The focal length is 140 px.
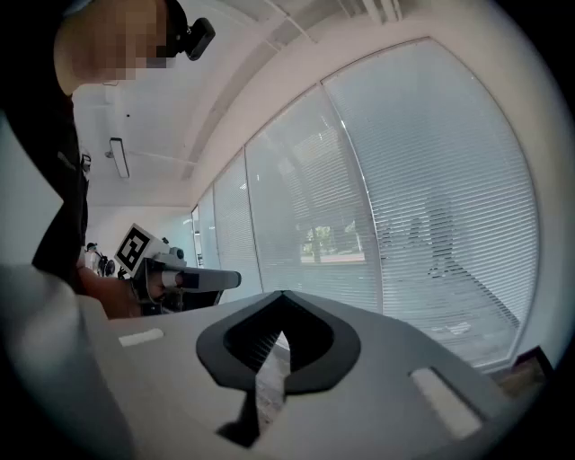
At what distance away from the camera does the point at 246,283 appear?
1532mm

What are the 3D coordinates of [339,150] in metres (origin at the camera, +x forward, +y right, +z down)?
(0.799, 0.343, -0.507)

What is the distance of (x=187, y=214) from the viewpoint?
10.847 feet

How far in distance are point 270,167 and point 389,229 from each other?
1.089m

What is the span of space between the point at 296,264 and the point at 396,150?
1.023 metres

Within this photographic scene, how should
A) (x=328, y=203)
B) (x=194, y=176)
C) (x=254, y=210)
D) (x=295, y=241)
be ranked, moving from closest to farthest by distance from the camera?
(x=328, y=203) < (x=295, y=241) < (x=254, y=210) < (x=194, y=176)

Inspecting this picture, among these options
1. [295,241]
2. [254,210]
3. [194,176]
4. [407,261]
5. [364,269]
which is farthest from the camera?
[194,176]

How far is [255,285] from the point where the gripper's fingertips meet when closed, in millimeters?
1471

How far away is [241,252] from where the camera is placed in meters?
1.582

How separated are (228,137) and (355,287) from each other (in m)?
2.474

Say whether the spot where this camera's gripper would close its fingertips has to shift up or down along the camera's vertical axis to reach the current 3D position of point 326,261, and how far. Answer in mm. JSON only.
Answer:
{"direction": "down", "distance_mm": 184}

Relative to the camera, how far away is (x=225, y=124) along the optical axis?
6.366 ft

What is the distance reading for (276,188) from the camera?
3.894 feet

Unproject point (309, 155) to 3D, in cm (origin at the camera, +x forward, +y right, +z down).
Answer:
(95.3, 16.9, -53.8)

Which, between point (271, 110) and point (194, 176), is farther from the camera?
point (194, 176)

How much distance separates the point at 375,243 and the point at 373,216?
0.152 metres

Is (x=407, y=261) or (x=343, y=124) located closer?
(x=407, y=261)

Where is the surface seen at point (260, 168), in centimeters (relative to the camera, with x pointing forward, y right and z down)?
(132.5, -26.9, -60.5)

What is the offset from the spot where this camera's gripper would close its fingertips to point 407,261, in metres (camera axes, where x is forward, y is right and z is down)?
(0.458, 0.635, 0.129)

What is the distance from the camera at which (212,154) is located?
7.401 feet

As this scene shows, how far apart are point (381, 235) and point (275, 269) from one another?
0.904 meters

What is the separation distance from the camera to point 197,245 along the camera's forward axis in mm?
3165

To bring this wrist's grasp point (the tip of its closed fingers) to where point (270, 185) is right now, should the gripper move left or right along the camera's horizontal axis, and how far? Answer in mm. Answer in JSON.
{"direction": "left", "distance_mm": 144}

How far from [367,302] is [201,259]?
3.462 m

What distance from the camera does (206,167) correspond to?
97.24 inches

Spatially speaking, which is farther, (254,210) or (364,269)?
(254,210)

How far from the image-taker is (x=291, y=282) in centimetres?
109.8
